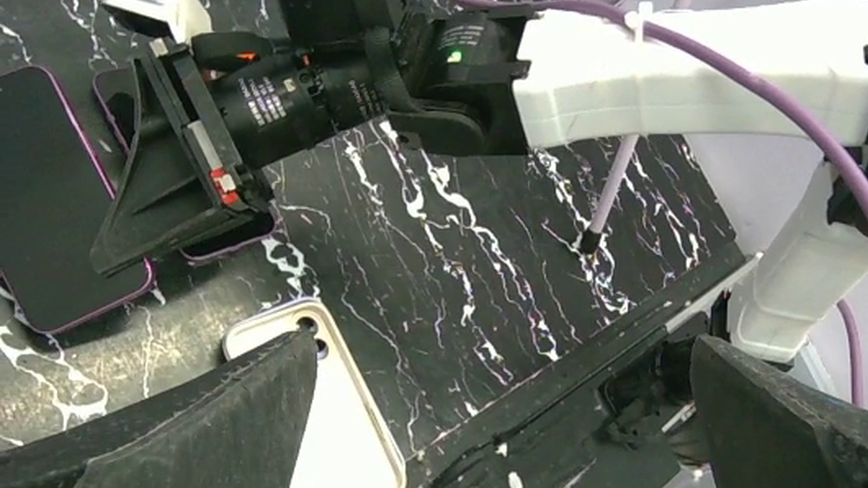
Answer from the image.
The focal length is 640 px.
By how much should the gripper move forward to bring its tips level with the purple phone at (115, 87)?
29.8 centimeters
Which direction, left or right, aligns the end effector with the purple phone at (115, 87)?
Left
